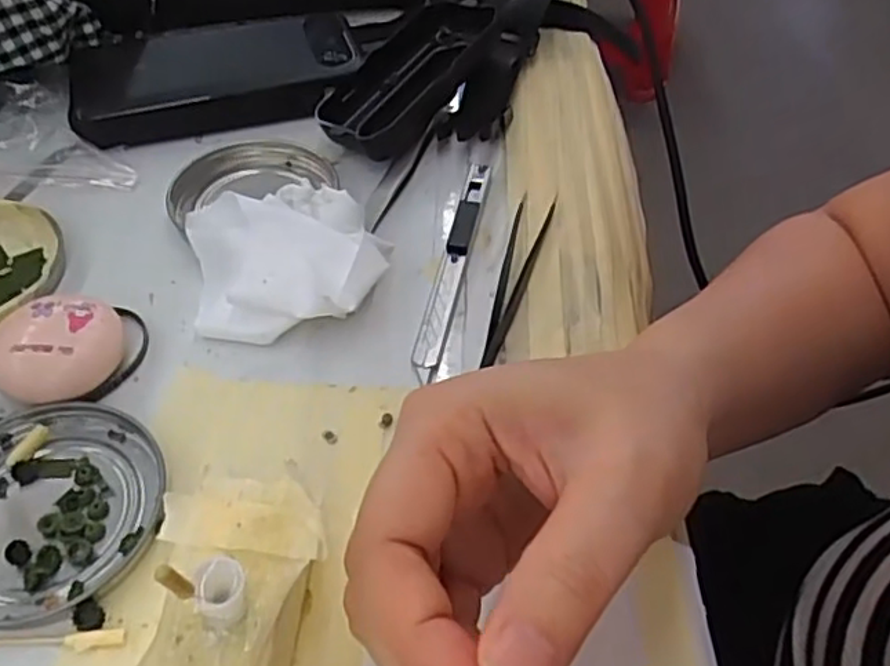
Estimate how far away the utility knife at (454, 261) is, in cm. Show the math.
Edge pixels: (482, 162), (420, 382)
Actual size across the view ≈ 10.3 cm
Size in the image = √((482 − 420)² + (382 − 162)²) = 229 px
Focal length ≈ 790 px
Depth = focal length × actual size ÷ size in the image = 790 × 10.3 ÷ 229 = 35.5 cm
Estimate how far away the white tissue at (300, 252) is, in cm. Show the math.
Edge pixels: (191, 247), (391, 247)
Actual size across the view ≈ 8.6 cm
Size in the image = 391 − 191 = 200 px
Depth = focal length × actual size ÷ size in the image = 790 × 8.6 ÷ 200 = 34.0 cm
